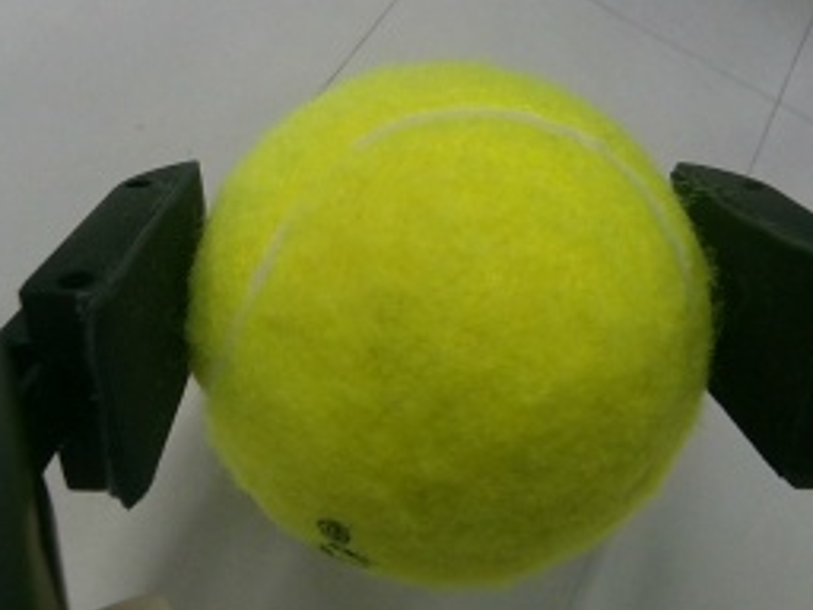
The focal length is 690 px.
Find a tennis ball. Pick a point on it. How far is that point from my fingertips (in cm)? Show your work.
Where the fingertips would meet: at (420, 239), depth ≈ 10.8 cm
Tennis ball: at (449, 284), depth ≈ 5.6 cm
Forward = object depth - fingertip depth = 5.6 - 10.8 = -5.2 cm
Right of the fingertips ≈ 0.0 cm
Down from the fingertips ≈ 0.6 cm
Total distance = √(forward² + right² + down²) = √((-5.2)² + 0.0² + 0.6²) = 5.2 cm
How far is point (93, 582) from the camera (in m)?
0.108
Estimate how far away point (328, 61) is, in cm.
15.4
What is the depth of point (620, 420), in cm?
6.0
